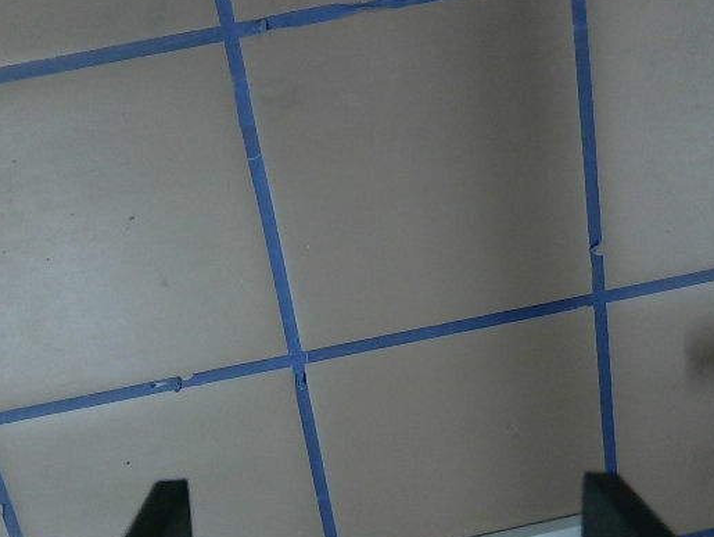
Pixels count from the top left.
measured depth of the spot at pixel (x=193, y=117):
43.7 centimetres.
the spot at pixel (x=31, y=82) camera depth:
41.9 centimetres.
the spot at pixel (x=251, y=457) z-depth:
51.2 centimetres.
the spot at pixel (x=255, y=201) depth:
45.7 centimetres.
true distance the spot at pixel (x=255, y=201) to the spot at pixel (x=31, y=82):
16.8 centimetres.
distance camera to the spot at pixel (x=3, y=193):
43.6 centimetres.
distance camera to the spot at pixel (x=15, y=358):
46.9 centimetres.
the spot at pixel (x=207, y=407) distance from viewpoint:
49.6 centimetres.
